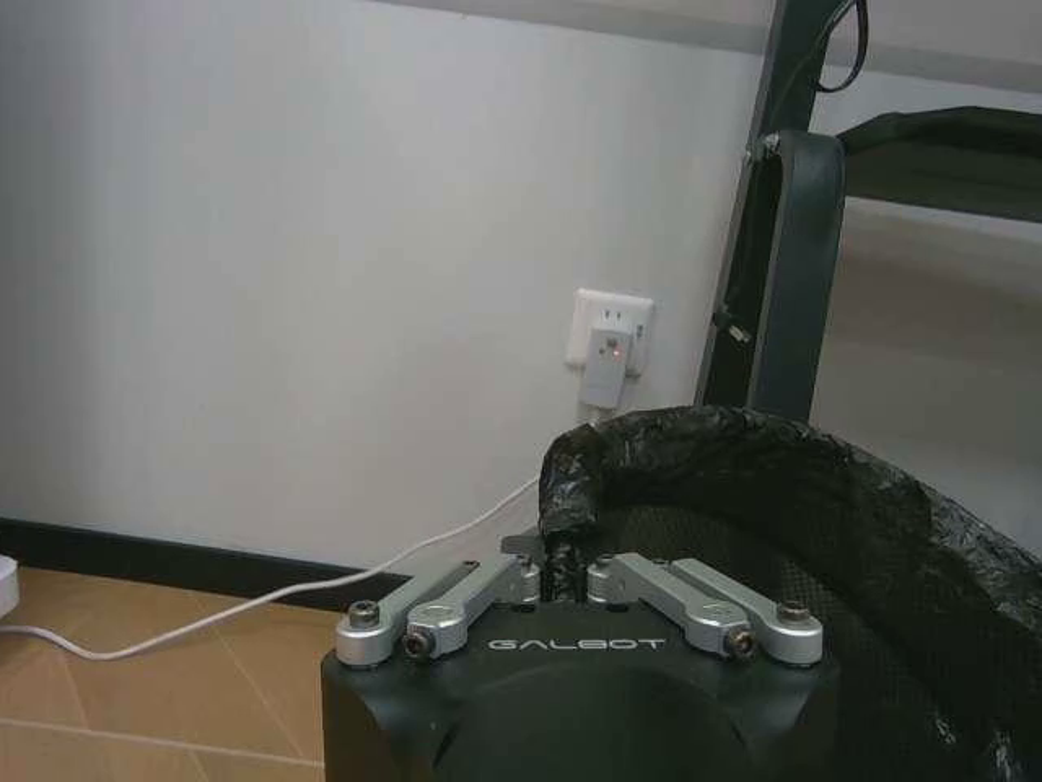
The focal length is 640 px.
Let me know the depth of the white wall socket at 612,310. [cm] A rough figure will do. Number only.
70
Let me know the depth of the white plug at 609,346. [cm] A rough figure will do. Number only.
68
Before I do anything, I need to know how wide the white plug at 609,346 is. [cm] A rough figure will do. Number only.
4
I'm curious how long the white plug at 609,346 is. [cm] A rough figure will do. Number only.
8
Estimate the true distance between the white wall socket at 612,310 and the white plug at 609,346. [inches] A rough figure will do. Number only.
2
